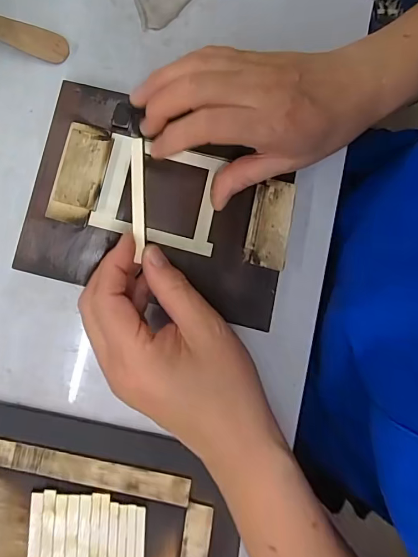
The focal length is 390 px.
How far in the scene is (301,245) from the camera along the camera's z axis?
0.321 meters

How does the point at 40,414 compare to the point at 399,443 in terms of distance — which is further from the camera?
the point at 40,414

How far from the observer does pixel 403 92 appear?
26.5 centimetres

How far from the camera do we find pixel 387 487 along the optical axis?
27.6 centimetres

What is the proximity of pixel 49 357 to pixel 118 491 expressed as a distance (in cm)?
9.6

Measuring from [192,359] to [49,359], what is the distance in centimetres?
12.5

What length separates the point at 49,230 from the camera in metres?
0.271

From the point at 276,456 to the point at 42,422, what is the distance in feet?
0.507

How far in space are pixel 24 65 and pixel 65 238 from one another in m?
0.142

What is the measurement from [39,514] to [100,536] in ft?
0.140

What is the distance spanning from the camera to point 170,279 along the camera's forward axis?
9.73 inches

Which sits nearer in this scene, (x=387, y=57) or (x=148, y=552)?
(x=387, y=57)

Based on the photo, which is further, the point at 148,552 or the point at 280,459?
the point at 148,552

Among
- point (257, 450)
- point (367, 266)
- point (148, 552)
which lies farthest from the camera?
point (148, 552)

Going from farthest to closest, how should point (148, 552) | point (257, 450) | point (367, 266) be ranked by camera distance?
1. point (148, 552)
2. point (367, 266)
3. point (257, 450)

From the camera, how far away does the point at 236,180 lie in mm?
277

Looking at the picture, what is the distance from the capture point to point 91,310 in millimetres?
235

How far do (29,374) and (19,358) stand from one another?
0.014m

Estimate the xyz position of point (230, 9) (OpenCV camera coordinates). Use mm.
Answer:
(21, -222, 287)

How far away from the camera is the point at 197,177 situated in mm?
288

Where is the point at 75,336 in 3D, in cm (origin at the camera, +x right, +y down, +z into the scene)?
(-10.1, 3.8, 29.6)

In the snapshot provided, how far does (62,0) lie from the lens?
9.84 inches

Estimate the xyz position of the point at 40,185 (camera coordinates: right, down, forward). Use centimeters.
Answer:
(-12.3, -6.6, 26.1)
